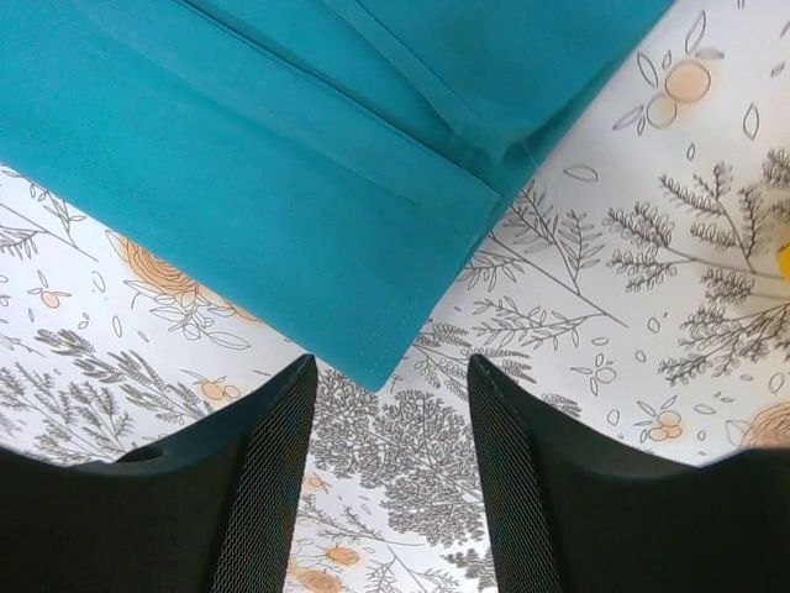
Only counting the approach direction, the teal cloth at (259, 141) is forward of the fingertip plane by 7 centimeters.
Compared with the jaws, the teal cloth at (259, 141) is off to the left.
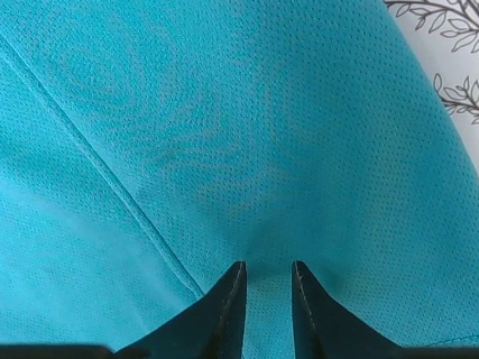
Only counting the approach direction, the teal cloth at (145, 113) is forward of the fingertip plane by 3 centimeters.
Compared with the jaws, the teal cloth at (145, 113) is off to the left.
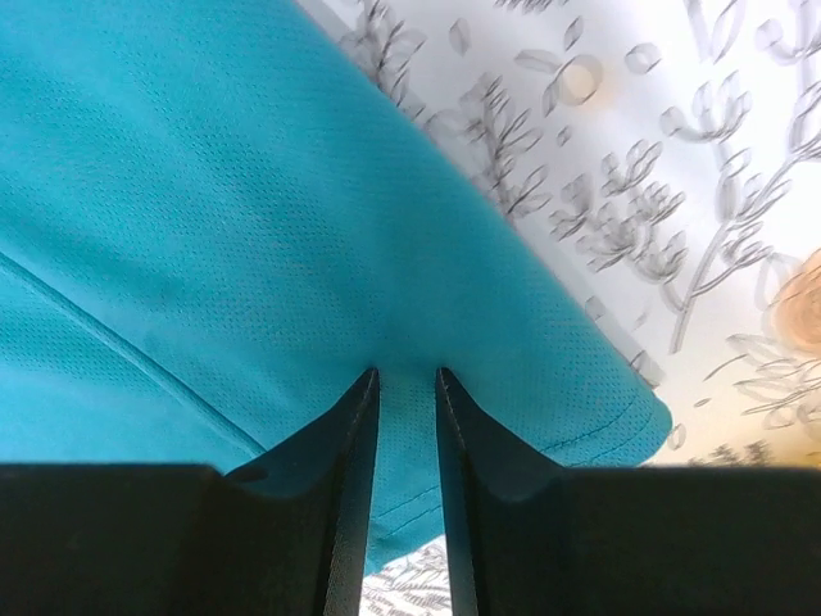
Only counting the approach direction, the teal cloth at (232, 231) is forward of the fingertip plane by 2 centimeters.
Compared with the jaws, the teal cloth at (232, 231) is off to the left.
